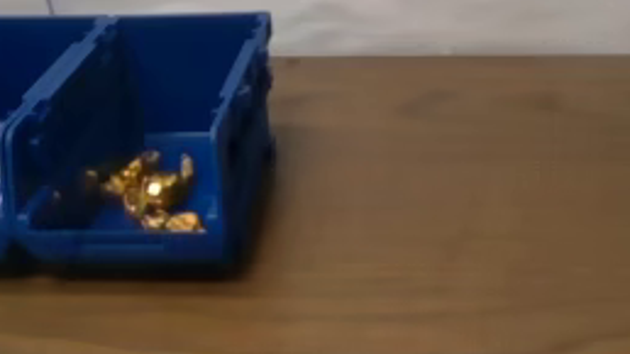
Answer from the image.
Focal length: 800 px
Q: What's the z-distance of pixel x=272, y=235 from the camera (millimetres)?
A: 424 millimeters, roughly.
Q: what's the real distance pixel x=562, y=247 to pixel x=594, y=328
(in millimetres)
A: Looks like 60 millimeters.
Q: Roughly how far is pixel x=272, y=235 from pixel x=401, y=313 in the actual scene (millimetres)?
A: About 91 millimeters apart.
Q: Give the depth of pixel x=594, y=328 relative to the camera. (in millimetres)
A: 347 millimeters or so.
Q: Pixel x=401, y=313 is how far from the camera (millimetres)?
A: The depth is 364 millimeters.
